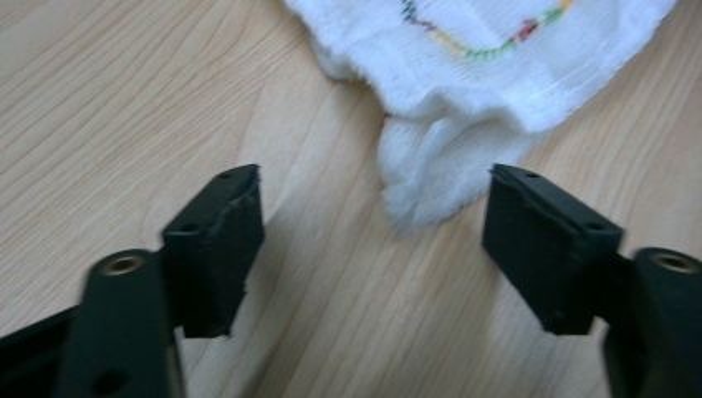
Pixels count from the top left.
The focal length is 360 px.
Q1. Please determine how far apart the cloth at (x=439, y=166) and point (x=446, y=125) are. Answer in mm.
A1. 13 millimeters

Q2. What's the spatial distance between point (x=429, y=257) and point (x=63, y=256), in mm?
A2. 104 millimeters

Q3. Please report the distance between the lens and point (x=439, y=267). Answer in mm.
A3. 102 millimeters

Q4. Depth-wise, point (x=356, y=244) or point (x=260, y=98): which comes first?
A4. point (x=356, y=244)

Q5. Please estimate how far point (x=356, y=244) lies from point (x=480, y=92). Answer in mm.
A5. 57 millimeters

